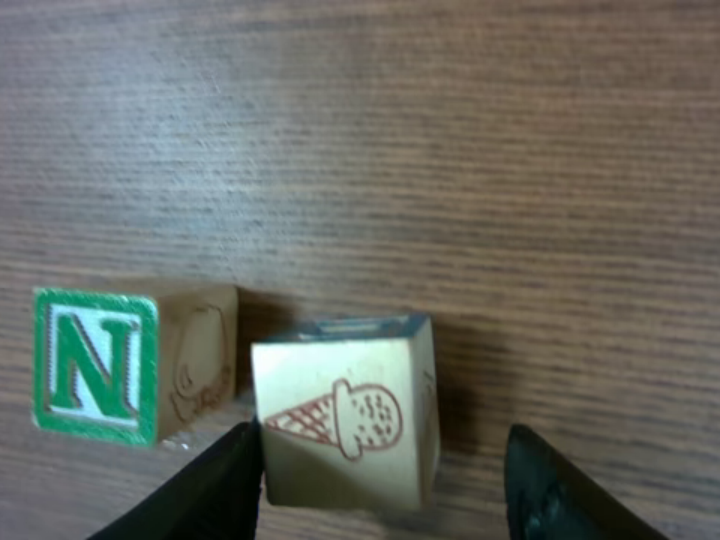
Determine whether point (470, 227) is positioned at a distance of less than 5.1 cm from the camera. Yes or no?
no
Is the camera more than 4.4 cm away from point (459, 192)? Yes or no?
yes
Who's farther from the camera here, point (507, 230) or point (401, 444)?
point (507, 230)
Which is further off, point (594, 62) or point (237, 156)?
point (237, 156)
Point (117, 477) to point (470, 227), how far?
11.7 cm
Estimate depth: point (117, 477).
13.7 cm
